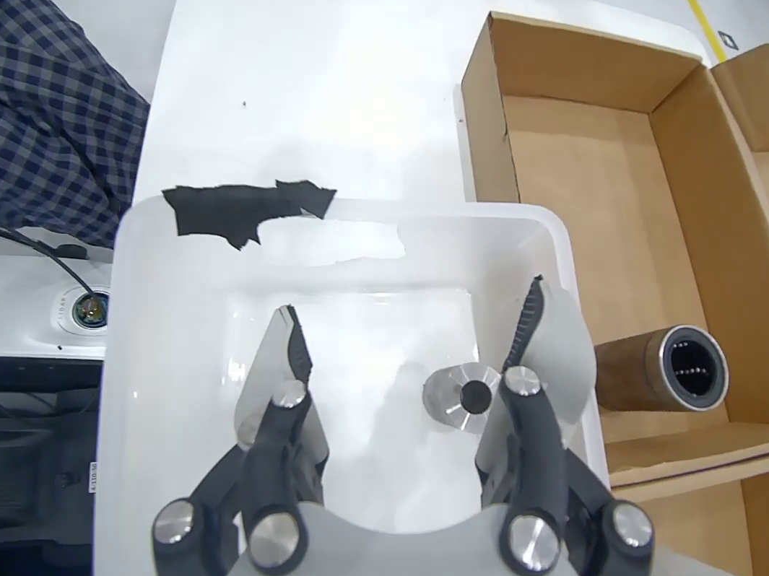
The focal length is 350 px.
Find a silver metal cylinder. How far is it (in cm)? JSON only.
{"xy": [666, 369], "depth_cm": 19.1}
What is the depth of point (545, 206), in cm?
28.6
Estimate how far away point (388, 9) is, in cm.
31.4
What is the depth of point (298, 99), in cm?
27.3
